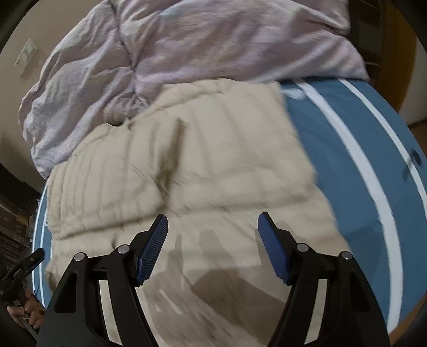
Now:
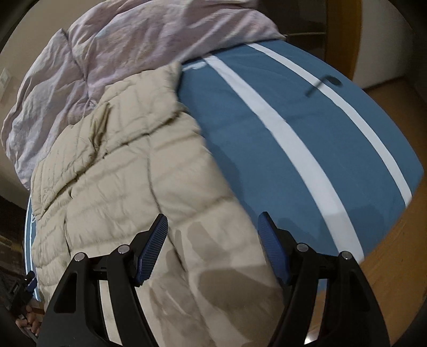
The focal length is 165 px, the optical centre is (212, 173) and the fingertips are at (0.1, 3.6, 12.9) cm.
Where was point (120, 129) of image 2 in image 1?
[210, 176]
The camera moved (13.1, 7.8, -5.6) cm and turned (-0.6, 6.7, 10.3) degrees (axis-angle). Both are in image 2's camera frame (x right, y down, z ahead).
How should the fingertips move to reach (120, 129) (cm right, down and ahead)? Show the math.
Match in image 1: (210, 176)
Lens distortion: too large to triangulate
Depth by eye: about 23.7 cm
Right of the camera: about -15.4 cm
Down from the camera: about -7.5 cm
From the fingertips = (right, down, depth) - fingertips = (-15.4, -7.5, 23.7) - (0.1, 3.6, 12.9) = (-15.5, -11.1, 10.8) cm
Would the fingertips close on that exact spot? no
